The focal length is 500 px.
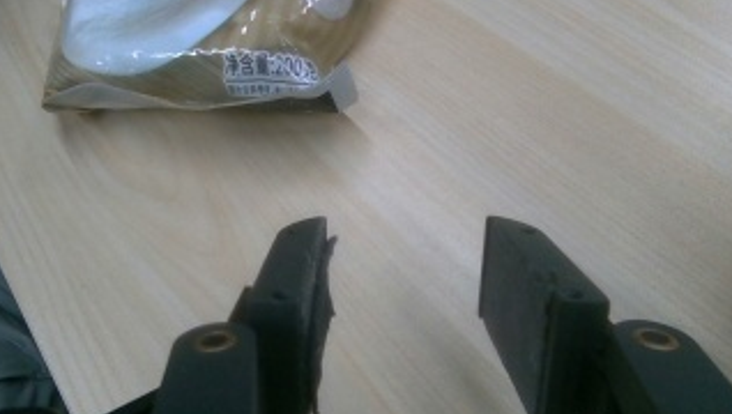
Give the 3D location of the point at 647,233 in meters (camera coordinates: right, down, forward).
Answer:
(0.081, 0.008, 0.144)

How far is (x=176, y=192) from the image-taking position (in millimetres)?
179

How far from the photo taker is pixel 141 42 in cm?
17.3

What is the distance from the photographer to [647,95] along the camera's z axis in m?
0.166

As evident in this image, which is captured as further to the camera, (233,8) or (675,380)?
(233,8)

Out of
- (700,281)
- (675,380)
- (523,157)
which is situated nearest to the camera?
(675,380)

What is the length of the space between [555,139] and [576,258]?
42 millimetres

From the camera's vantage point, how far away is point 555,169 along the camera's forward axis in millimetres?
159

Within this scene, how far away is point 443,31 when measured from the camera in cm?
19.5

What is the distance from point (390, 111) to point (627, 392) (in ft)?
0.441

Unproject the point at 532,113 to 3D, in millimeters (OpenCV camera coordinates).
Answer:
(56, -31, 170)

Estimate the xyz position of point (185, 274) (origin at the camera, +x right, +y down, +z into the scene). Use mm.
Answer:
(-59, 22, 162)

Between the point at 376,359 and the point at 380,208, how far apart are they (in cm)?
4.9

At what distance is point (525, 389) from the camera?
8.0 cm

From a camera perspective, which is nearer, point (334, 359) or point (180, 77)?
point (334, 359)

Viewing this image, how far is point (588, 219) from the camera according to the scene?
149mm

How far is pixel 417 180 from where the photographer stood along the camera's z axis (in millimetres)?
165

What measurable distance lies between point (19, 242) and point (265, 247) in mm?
96

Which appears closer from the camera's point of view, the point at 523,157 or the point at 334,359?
the point at 334,359

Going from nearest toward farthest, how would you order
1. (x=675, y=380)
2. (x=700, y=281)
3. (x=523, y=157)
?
(x=675, y=380) → (x=700, y=281) → (x=523, y=157)

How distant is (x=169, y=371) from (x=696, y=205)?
149mm

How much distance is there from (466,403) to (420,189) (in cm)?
6.7

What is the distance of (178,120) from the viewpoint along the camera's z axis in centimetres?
19.6
